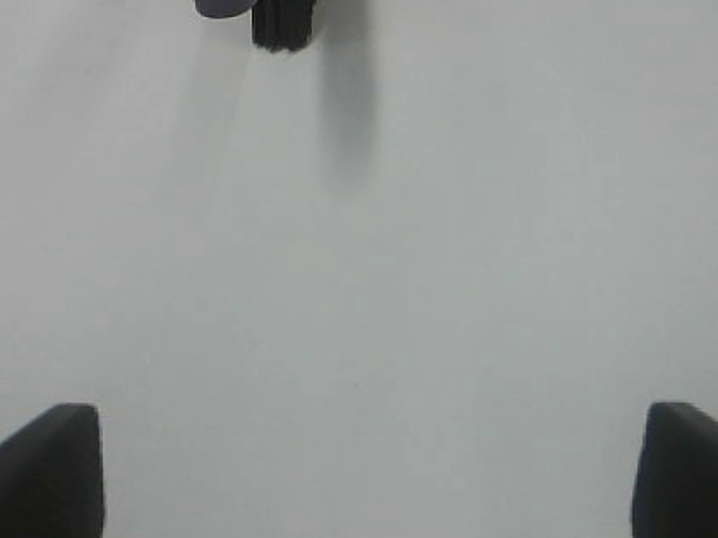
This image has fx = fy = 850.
Query: Find the real distance, not the image one, between the surface at (605,113) and the surface at (276,285). Answer in cm. No need to be exact. Digits only.
Result: 20
Query: For the log: distance between the surface at (526,312) and the surface at (149,254) in cm? No need to be exact. Digits only.
Result: 19
Query: How much distance separates the camera from the surface at (249,168) in cm? No need to be exact. Digits only.
Result: 46
Query: Compute the depth of the surface at (149,254) in camera coordinates. Answer in cm. No need to be exact. Digits only.
Result: 43
Query: i need the depth for the surface at (605,113)
Answer in cm. No need to be exact. Digits only.
Result: 46
Query: how far away is the surface at (526,312) from the camera in this shot
Answer in cm. No need to be exact. Digits only.
Result: 39
